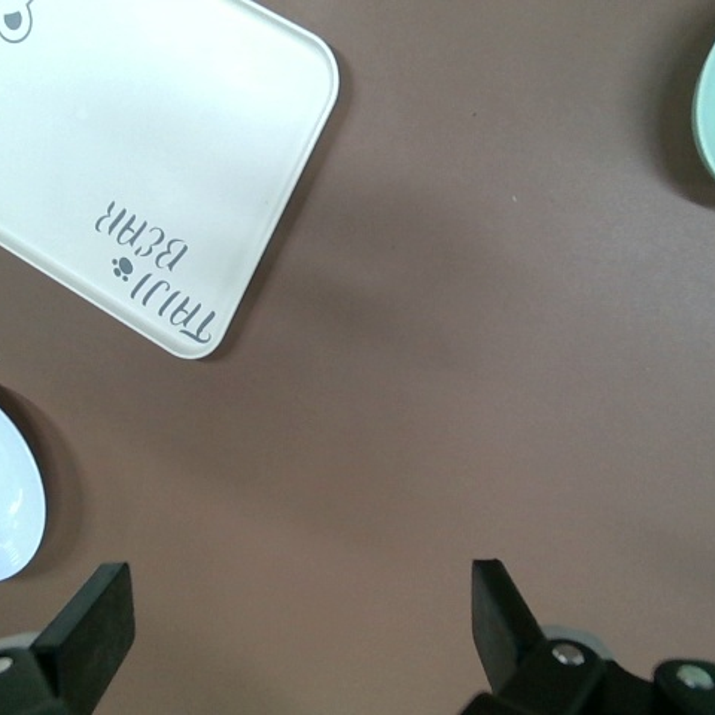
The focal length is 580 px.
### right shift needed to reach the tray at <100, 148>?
no

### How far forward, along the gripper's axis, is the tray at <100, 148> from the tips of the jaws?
32.9 centimeters

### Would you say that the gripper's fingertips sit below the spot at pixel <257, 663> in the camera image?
no

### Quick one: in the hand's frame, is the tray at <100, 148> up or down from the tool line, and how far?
19.6 centimeters up

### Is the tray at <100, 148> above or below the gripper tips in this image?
above

